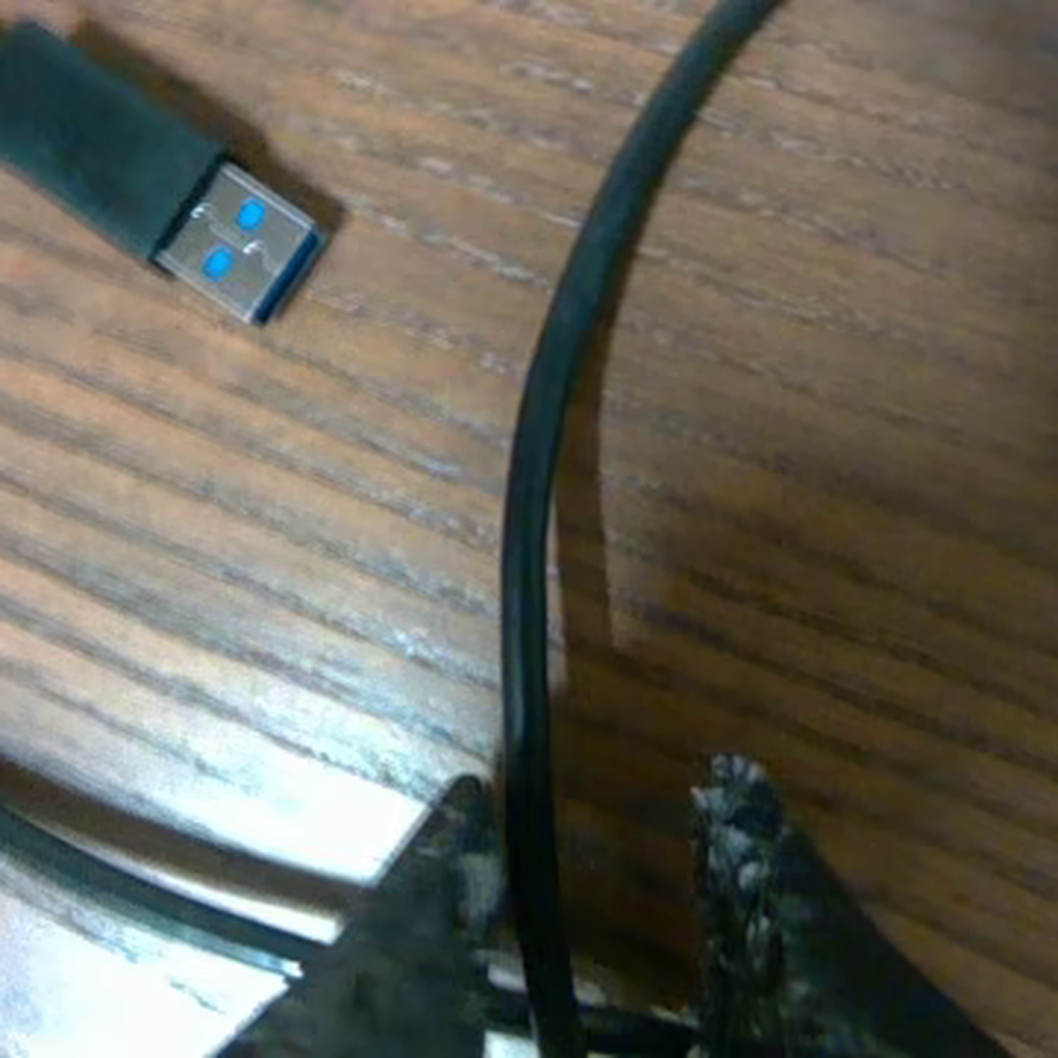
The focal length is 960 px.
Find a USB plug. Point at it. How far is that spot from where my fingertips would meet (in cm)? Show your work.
Where the fingertips would meet: at (582, 875), depth ≈ 9.5 cm
USB plug: at (54, 116), depth ≈ 10.0 cm
Forward = object depth - fingertip depth = 10.0 - 9.5 = 0.5 cm
Right of the fingertips ≈ -5.6 cm
Down from the fingertips ≈ -7.8 cm
Distance = sqrt(forward^2 + right^2 + down^2) = sqrt(0.5^2 + (-5.6)^2 + (-7.8)^2) = 9.6 cm
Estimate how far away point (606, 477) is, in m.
0.101
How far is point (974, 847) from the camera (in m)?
0.097
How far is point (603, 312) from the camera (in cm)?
10.1
